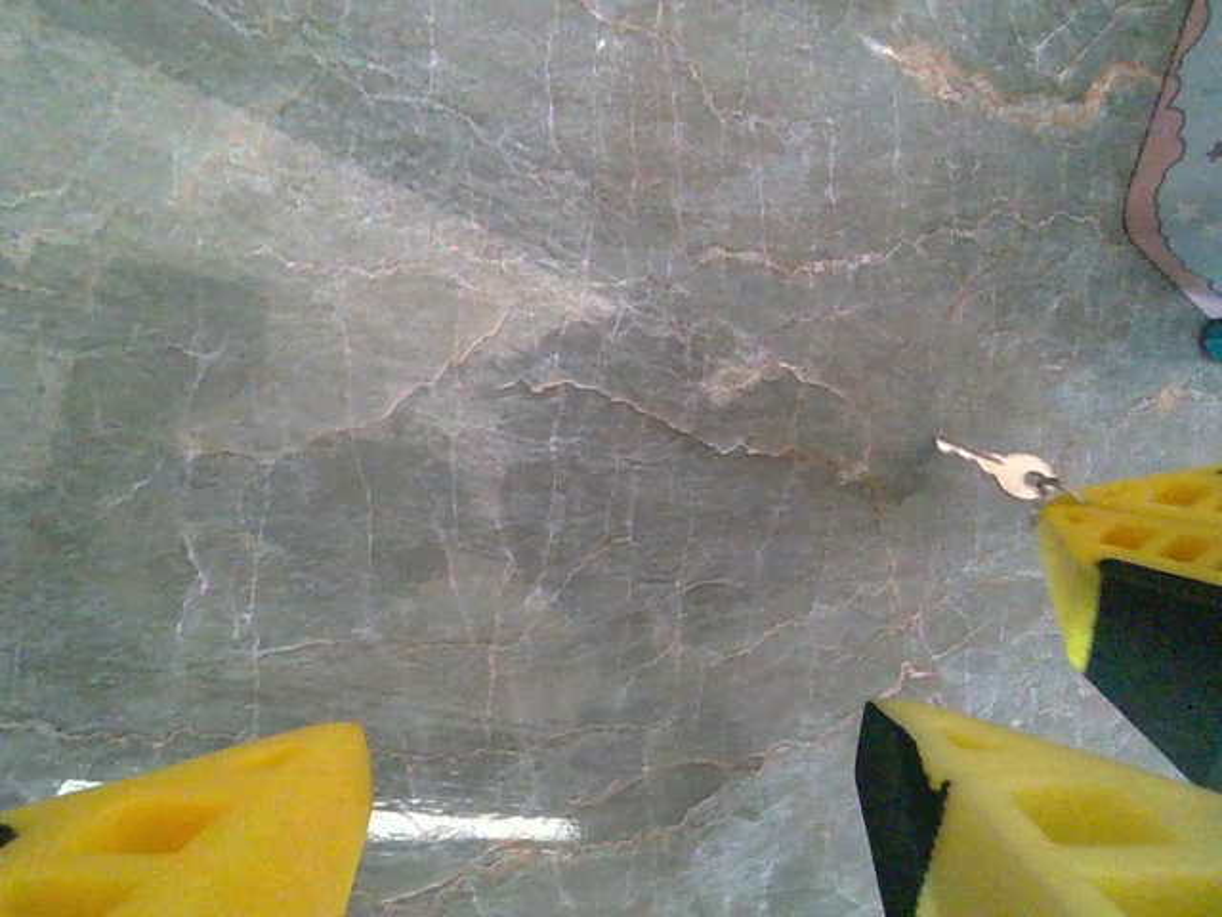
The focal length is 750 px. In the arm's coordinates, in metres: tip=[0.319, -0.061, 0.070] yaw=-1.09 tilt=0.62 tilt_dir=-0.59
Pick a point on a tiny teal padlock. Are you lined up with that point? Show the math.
Tiny teal padlock: pixel (1213, 342)
Where the gripper would land if it went straight down: (446, 598)
Gap right in the picture ≈ 0.287 m
Gap up in the picture ≈ 0.043 m
Picture right, in the arm's axes = (cos(yaw), sin(yaw)) = (cos(-1.09), sin(-1.09)) = (0.462, -0.887)
Picture up, in the arm's axes = (-sin(yaw), cos(yaw)) = (0.887, 0.462)
Move = gap right × picture right + gap up × picture up = 0.287 × (0.462, -0.887) + 0.043 × (0.887, 0.462) = (0.171, -0.235) m
Goal = tip + move = (0.319, -0.061) + (0.171, -0.235) = (0.490, -0.296) m
Length of the move = √(0.171² + (-0.235)²) = 0.291 m
Lined up (within 0.02 m)? 0.291 ≥ 0.02, so no
